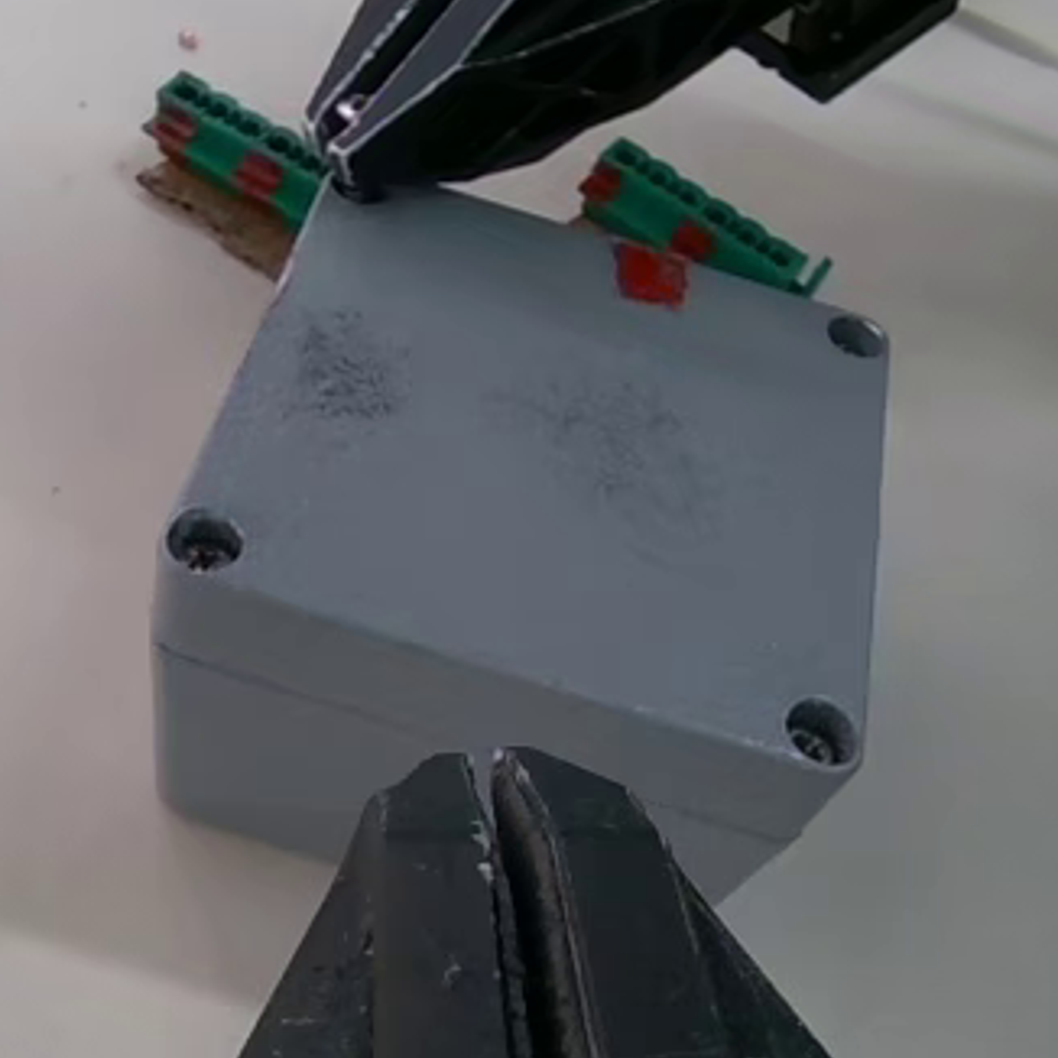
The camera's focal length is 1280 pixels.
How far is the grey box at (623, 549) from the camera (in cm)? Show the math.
Real size ≈ 7.2 cm
Edge pixels: (178, 502), (875, 577)
Size in pixels = √((875 − 178)² + (577 − 502)²) = 701 px
Distance from the camera = focal length × real size ÷ size in pixels = 1280 × 7.2 ÷ 701 = 13.1 cm
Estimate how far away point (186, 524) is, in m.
0.12
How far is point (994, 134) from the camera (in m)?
0.26
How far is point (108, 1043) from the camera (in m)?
0.14
